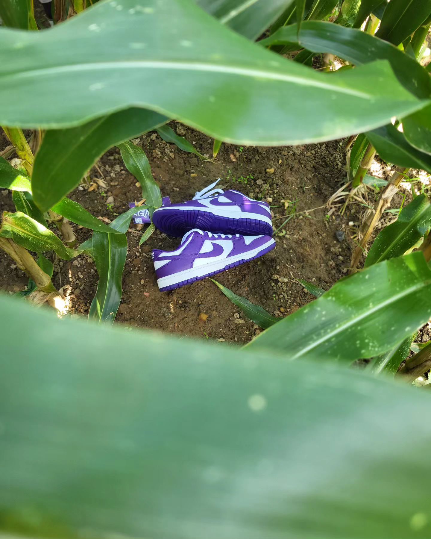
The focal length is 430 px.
The Euclidean distance from the pair of sneakers at (x=211, y=235) to the rubber outsole at (x=207, y=223) measures 39 mm.
The purple and white sneaker at (x=206, y=256) measures 111 mm across.
The length of the purple and white sneaker at (x=206, y=256) is about 278 mm.
The depth of the purple and white sneaker at (x=206, y=256) is 990 mm.
The real width of the corn stalk at (x=378, y=212) is roughly 24 mm.
